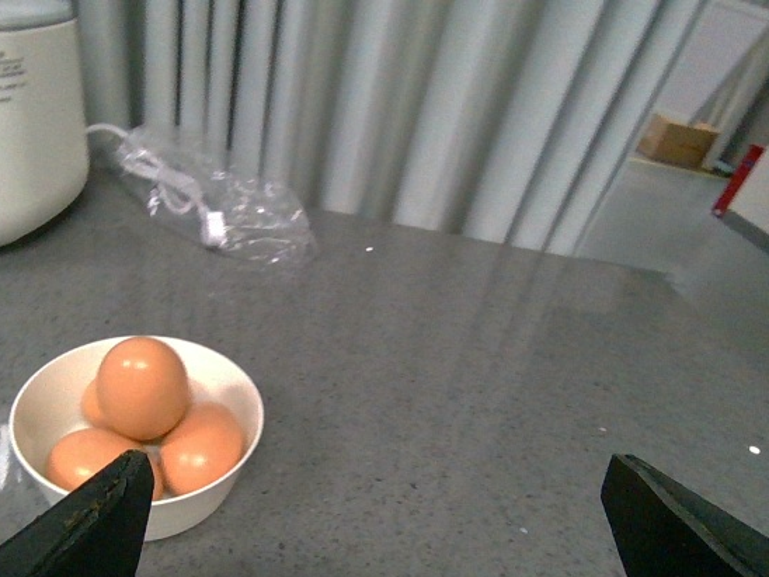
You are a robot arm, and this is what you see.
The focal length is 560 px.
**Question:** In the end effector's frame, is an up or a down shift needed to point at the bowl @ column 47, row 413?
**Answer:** down

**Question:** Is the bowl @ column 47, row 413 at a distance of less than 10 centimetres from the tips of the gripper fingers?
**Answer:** no

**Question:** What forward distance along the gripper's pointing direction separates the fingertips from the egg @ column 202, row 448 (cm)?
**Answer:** 13.1

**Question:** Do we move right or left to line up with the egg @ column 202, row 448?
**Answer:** left

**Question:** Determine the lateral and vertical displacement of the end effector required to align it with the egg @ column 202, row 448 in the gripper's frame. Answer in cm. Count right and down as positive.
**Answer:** -6.5, 10.8

